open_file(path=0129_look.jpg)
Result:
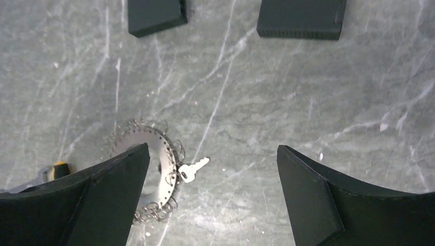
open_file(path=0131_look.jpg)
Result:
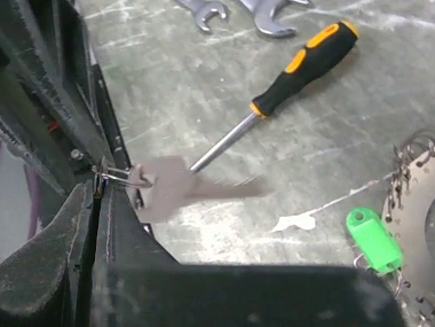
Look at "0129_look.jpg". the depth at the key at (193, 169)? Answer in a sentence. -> It's roughly 333 mm from the lens.
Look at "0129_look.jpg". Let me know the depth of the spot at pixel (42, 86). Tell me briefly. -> Around 483 mm.
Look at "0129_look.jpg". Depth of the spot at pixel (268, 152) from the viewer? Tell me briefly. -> Maybe 295 mm.
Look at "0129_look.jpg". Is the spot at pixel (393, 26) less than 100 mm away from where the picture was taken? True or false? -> false
